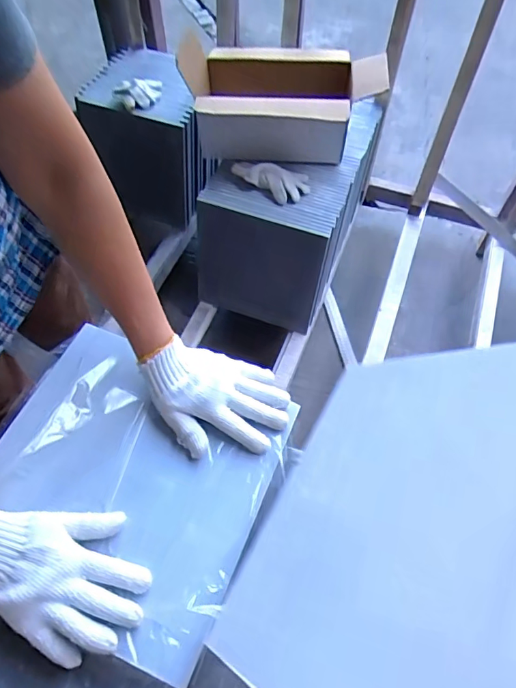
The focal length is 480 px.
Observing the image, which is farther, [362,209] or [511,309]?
[362,209]

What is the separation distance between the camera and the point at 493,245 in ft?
4.625

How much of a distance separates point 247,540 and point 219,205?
774mm

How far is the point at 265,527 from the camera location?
1.547 ft

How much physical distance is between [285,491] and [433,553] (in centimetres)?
17.3

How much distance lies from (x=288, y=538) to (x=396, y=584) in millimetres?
118

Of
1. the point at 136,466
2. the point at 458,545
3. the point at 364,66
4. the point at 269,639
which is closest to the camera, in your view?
the point at 458,545

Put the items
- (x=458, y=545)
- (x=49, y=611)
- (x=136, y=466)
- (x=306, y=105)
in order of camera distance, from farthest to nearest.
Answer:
(x=306, y=105), (x=136, y=466), (x=49, y=611), (x=458, y=545)

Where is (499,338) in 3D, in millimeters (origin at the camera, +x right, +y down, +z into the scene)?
(814, -17, 1604)

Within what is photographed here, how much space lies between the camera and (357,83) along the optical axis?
3.868 ft

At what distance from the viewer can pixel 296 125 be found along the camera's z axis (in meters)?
1.015

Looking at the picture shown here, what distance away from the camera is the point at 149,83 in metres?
1.388

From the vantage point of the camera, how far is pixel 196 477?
52.7 centimetres

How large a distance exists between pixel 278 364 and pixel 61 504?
2.672ft

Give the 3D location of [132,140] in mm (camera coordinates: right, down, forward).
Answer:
(-364, -587, 1378)

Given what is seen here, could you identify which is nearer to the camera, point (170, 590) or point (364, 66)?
point (170, 590)

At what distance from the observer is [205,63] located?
1165 mm

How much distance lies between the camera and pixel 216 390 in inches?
21.70

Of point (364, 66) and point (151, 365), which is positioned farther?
point (364, 66)

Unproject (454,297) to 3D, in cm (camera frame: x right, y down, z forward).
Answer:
(63.5, -14.9, 153.7)

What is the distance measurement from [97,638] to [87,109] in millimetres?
1352

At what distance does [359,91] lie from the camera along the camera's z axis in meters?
1.197

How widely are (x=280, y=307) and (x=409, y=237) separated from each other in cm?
51.2
